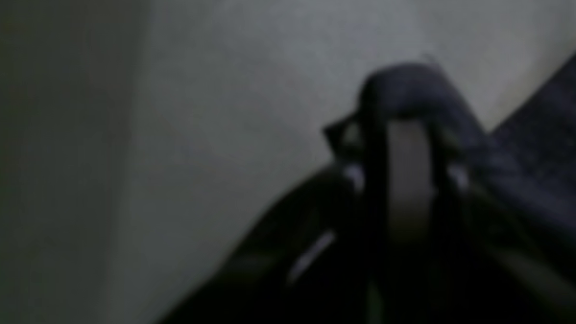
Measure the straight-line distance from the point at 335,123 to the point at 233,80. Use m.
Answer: 0.043
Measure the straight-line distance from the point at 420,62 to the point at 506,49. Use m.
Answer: 0.036
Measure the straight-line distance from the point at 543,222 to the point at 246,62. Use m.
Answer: 0.125
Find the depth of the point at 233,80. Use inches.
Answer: 8.1
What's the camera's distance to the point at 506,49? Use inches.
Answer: 7.9
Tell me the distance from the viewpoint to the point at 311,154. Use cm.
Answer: 19.1
